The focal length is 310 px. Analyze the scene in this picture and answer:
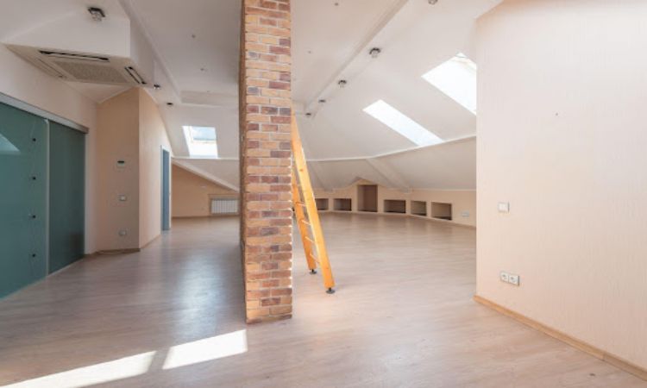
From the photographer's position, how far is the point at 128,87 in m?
5.15

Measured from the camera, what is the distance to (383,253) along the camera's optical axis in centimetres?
520

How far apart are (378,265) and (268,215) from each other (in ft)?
7.90

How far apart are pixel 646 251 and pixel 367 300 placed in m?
2.08

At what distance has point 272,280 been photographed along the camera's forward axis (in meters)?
2.55

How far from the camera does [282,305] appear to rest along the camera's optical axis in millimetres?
2600

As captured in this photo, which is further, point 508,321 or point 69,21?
point 69,21

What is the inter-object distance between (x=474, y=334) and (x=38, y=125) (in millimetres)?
5074

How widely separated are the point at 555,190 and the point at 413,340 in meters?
1.56

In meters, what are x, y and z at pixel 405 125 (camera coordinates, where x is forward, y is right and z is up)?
(7.24, 1.92, 1.62)

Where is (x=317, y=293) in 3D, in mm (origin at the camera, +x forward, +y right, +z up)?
(3316, -61, -1076)

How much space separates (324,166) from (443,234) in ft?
17.8

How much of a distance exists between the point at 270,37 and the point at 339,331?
244 centimetres

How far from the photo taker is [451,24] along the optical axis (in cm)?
342

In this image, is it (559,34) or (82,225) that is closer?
(559,34)

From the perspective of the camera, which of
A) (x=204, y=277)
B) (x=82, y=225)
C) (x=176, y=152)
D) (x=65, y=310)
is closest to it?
(x=65, y=310)

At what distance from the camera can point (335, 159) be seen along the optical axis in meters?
10.4

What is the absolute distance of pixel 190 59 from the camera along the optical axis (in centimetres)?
488

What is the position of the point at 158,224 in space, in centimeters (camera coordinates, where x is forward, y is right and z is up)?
(695, -374, -69)

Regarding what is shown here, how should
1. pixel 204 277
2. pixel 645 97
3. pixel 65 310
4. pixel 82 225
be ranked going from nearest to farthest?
1. pixel 645 97
2. pixel 65 310
3. pixel 204 277
4. pixel 82 225

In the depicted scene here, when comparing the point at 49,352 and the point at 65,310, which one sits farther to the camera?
the point at 65,310

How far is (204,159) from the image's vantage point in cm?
994

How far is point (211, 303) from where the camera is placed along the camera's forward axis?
298 cm
